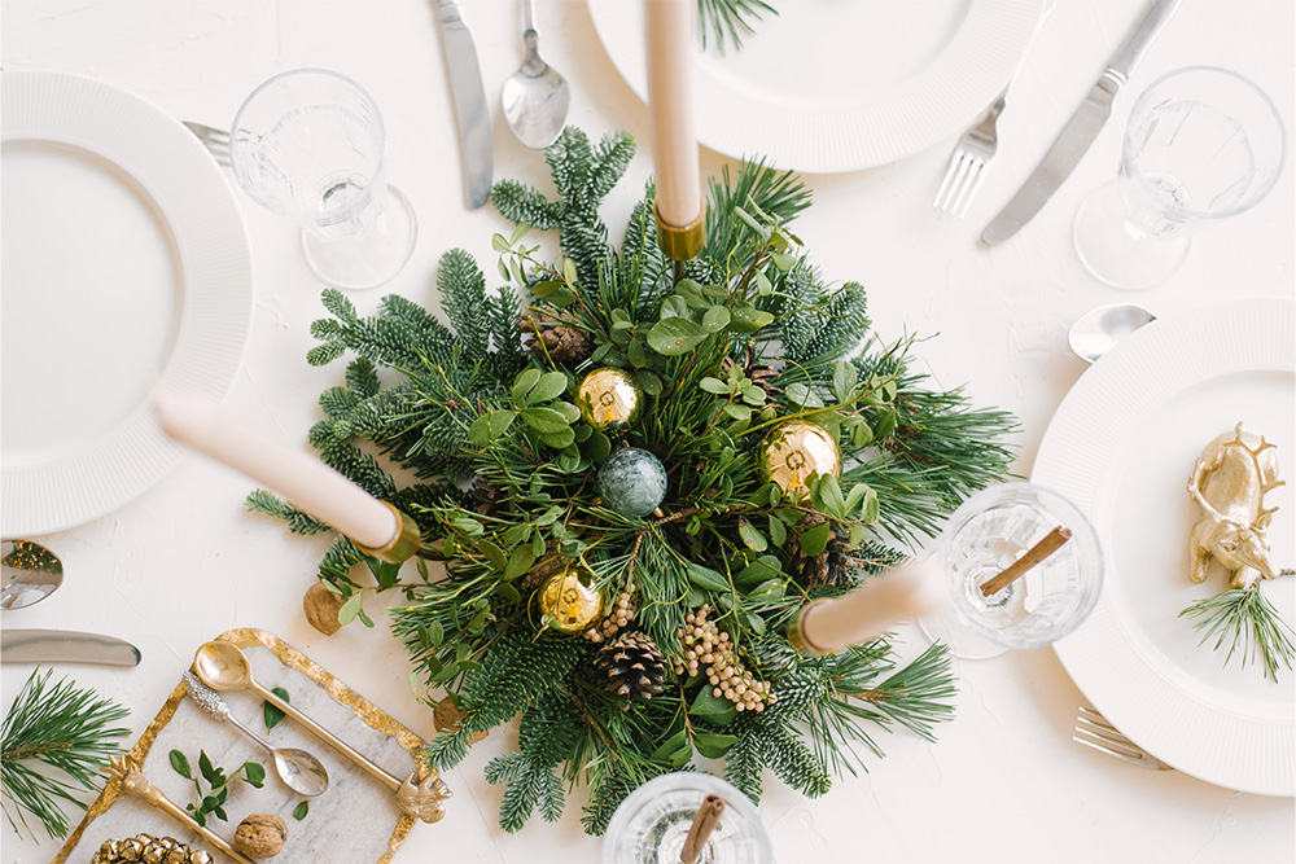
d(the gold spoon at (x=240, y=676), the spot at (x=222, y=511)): 102 mm
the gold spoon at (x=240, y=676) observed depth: 645 mm
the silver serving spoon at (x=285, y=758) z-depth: 638 mm
